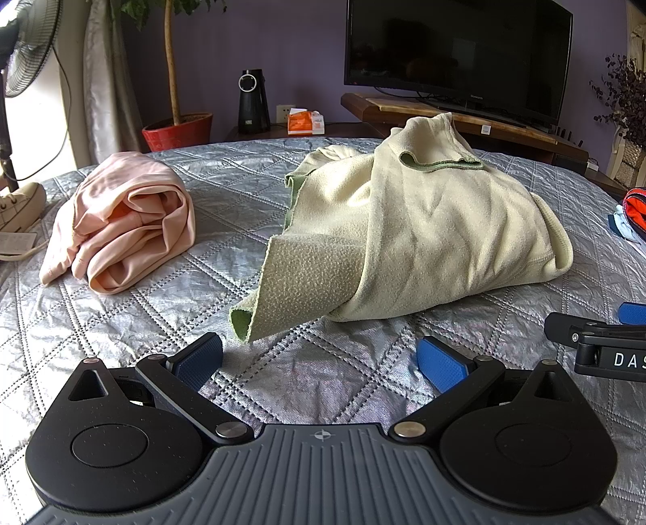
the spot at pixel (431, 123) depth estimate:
22.1 cm.
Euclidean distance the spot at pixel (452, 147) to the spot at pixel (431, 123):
3.5 cm.
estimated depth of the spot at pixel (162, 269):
18.2 cm.
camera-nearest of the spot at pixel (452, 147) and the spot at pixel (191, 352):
The spot at pixel (191, 352).
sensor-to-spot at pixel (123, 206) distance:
17.5 cm.
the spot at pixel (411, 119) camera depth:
21.1 cm.
